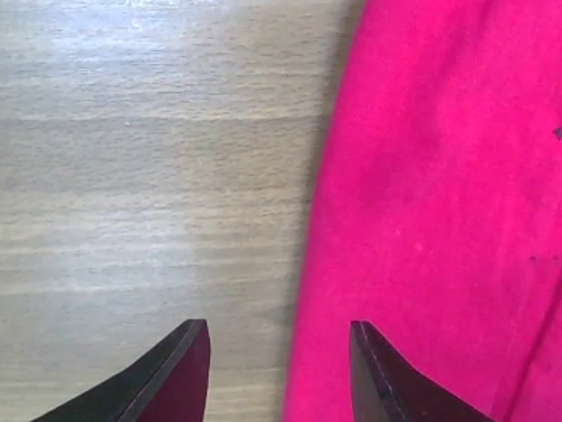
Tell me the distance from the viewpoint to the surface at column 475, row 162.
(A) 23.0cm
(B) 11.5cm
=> A
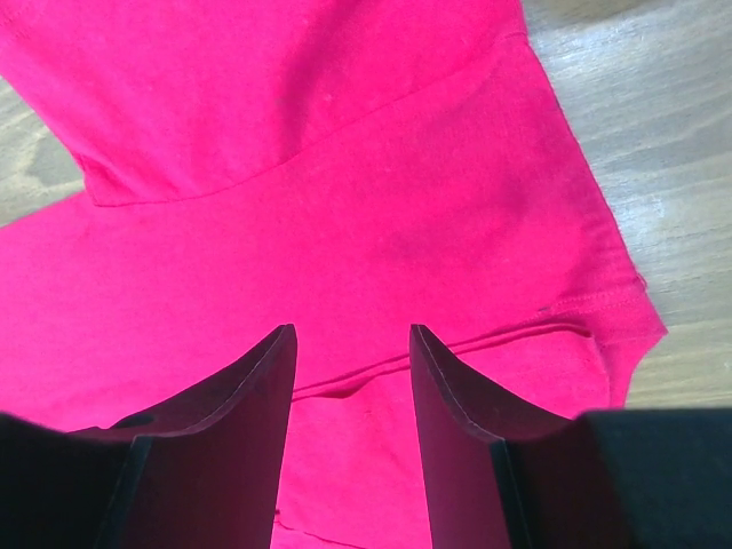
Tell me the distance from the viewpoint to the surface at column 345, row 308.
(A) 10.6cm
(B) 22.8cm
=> B
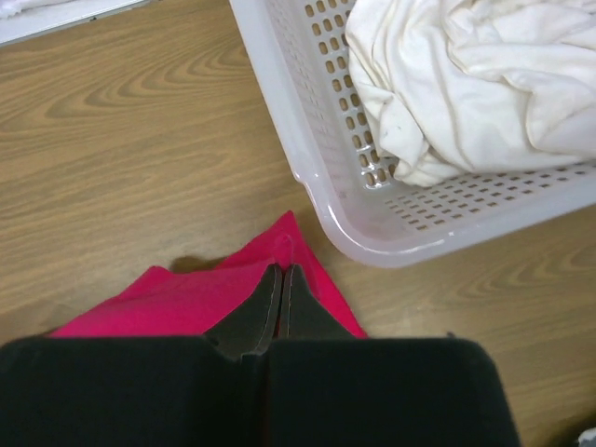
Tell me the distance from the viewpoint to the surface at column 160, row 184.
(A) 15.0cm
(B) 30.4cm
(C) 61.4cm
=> B
